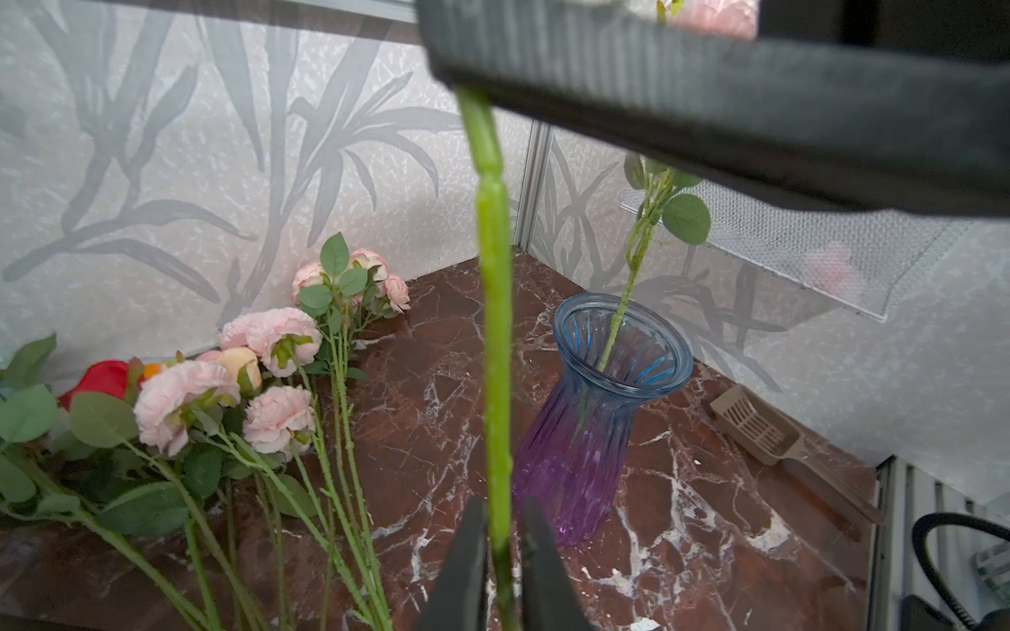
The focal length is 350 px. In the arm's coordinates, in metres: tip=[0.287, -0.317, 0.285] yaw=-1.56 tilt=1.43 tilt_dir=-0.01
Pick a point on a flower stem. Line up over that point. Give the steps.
Flower stem: at (482, 154)
Spot straight below the gripper: (500, 519)
Offset right in the picture ≈ -0.015 m
Offset up in the picture ≈ 0.005 m
Picture right, in the arm's axes = (cos(yaw), sin(yaw)) = (cos(-1.56), sin(-1.56)) = (0.011, -1.000)
Picture up, in the arm's axes = (-sin(yaw), cos(yaw)) = (1.000, 0.011)
Move = offset right × picture right + offset up × picture up = -0.015 × (0.011, -1.000) + 0.005 × (1.000, 0.011) = (0.005, 0.015) m
New position = tip + move = (0.287, -0.317) + (0.005, 0.015) = (0.292, -0.302) m
Distance to move = √(0.005² + 0.015²) = 0.016 m
Lined up to begin with (within 0.02 m)? 0.016 < 0.02, so yes
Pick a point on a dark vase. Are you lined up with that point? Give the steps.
Dark vase: at (654, 362)
Spot straight below the gripper: (500, 519)
Offset right in the picture ≈ 0.133 m
Offset up in the picture ≈ 0.155 m
Picture right, in the arm's axes = (cos(yaw), sin(yaw)) = (cos(-1.56), sin(-1.56)) = (0.011, -1.000)
Picture up, in the arm's axes = (-sin(yaw), cos(yaw)) = (1.000, 0.011)
Move = offset right × picture right + offset up × picture up = 0.133 × (0.011, -1.000) + 0.155 × (1.000, 0.011) = (0.156, -0.131) m
New position = tip + move = (0.287, -0.317) + (0.156, -0.131) = (0.443, -0.448) m
Distance to move = √(0.156² + (-0.131)²) = 0.204 m
Lined up (within 0.02 m)? 0.204 ≥ 0.02, so no
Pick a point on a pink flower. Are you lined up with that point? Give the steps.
Pink flower: at (279, 413)
Spot straight below the gripper: (500, 519)
Offset right in the picture ≈ -0.185 m
Offset up in the picture ≈ 0.188 m
Picture right, in the arm's axes = (cos(yaw), sin(yaw)) = (cos(-1.56), sin(-1.56)) = (0.011, -1.000)
Picture up, in the arm's axes = (-sin(yaw), cos(yaw)) = (1.000, 0.011)
Move = offset right × picture right + offset up × picture up = -0.185 × (0.011, -1.000) + 0.188 × (1.000, 0.011) = (0.186, 0.187) m
New position = tip + move = (0.287, -0.317) + (0.186, 0.187) = (0.473, -0.130) m
Distance to move = √(0.186² + 0.187²) = 0.264 m
Lined up (within 0.02 m)? 0.264 ≥ 0.02, so no
